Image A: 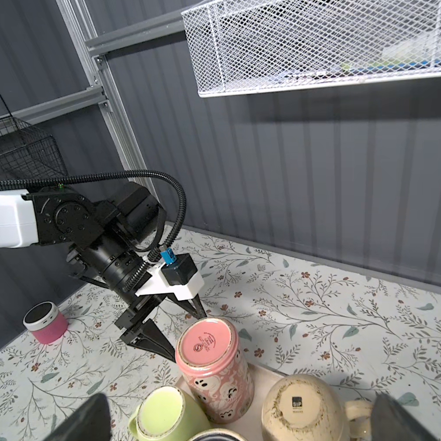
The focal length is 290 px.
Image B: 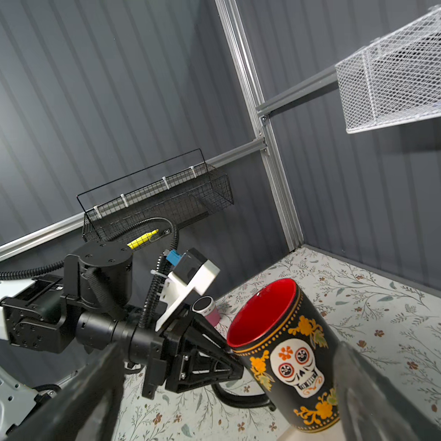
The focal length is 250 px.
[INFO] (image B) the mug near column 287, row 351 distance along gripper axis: 9.4 cm
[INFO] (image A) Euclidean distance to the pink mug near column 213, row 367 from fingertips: 27.2 cm
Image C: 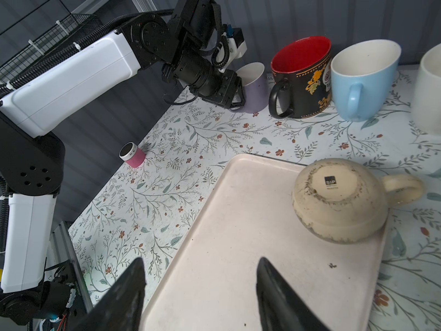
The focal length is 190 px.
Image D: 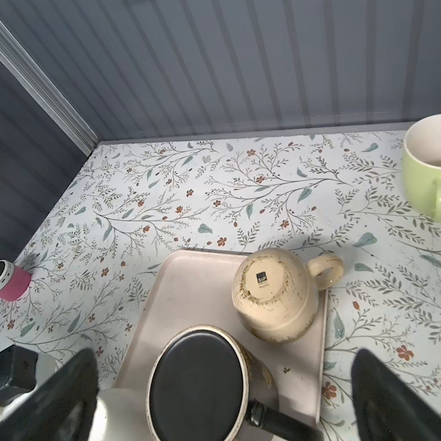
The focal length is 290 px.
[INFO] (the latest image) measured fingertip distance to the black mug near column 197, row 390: 19.0 cm
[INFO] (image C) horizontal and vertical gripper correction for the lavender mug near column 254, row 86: 11.6 cm to the right, then 4.4 cm up
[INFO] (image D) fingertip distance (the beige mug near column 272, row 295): 21.4 cm
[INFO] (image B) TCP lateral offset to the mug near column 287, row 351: 5.2 cm to the right
